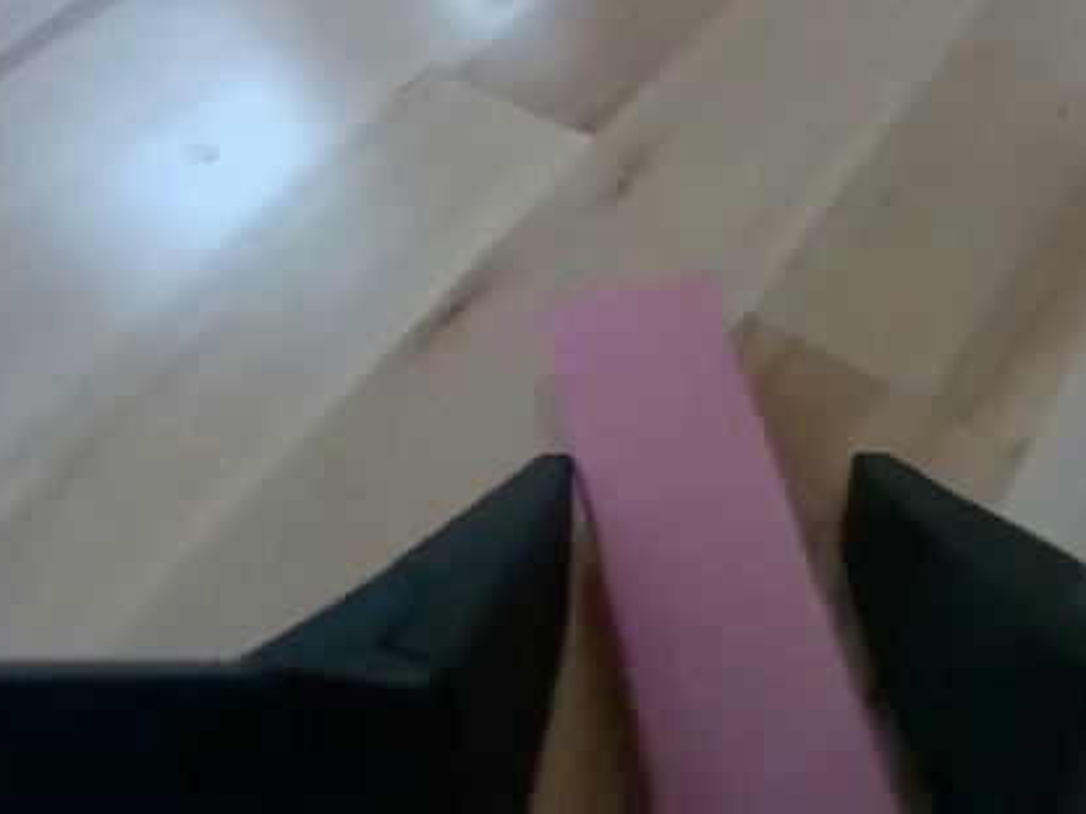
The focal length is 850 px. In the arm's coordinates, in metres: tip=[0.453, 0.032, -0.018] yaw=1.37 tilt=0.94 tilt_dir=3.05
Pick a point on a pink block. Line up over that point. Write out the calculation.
Pink block: pixel (705, 553)
Going straight down, the gripper lands at: (722, 498)
Error right in the picture ~ -0.002 m
Error up in the picture ~ -0.013 m
Picture right, in the arm's axes = (cos(yaw), sin(yaw)) = (cos(1.37), sin(1.37)) = (0.199, 0.980)
Picture up, in the arm's axes = (-sin(yaw), cos(yaw)) = (-0.980, 0.199)
Move = error right * picture right + error up * picture up = -0.002 * (0.199, 0.980) + (-0.013) * (-0.980, 0.199) = (0.012, -0.005) m
Target = tip + move = (0.453, 0.032) + (0.012, -0.005) = (0.465, 0.027) m
Length of the move = sqrt(0.012**2 + (-0.005)**2) = 0.013 m
Lined up before the move (within 0.02 m)? 0.013 < 0.02, so yes
